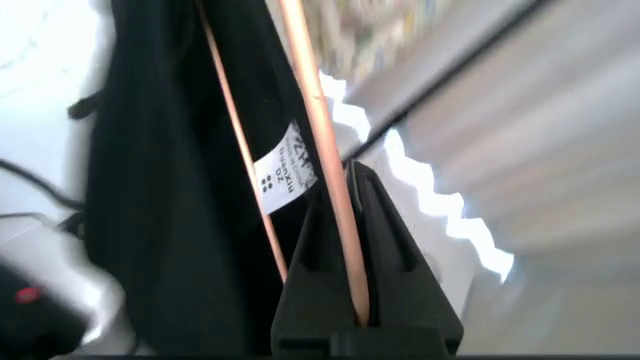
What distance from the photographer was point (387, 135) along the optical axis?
5.063ft

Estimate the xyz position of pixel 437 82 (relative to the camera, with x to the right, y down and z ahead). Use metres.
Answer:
(0.458, -0.366, 1.212)

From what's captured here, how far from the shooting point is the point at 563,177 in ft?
3.815

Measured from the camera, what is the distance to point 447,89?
1256mm

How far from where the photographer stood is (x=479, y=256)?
1.547 metres

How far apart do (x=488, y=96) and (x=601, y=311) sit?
790 mm

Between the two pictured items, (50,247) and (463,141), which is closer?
(50,247)

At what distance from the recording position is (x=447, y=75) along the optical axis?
1176mm

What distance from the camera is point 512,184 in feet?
4.379

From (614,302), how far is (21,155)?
6.085 ft

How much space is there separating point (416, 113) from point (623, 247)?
0.884 metres

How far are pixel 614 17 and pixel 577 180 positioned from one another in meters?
0.543

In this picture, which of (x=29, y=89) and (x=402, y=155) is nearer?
(x=29, y=89)

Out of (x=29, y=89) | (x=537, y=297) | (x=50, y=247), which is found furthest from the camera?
(x=537, y=297)

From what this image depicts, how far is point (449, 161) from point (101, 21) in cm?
150.5

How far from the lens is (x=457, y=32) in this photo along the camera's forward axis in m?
1.064

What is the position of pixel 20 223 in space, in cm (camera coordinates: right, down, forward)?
(-63.3, 9.5, 68.5)

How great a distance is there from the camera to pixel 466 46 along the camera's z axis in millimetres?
1079

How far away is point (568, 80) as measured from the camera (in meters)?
0.984

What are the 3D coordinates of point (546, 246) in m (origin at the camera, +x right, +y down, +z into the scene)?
(0.985, 0.287, 1.358)

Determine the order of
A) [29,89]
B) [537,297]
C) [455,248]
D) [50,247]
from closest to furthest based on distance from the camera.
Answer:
[50,247], [29,89], [537,297], [455,248]

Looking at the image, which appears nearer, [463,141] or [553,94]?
[553,94]

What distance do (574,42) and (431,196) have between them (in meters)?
0.814
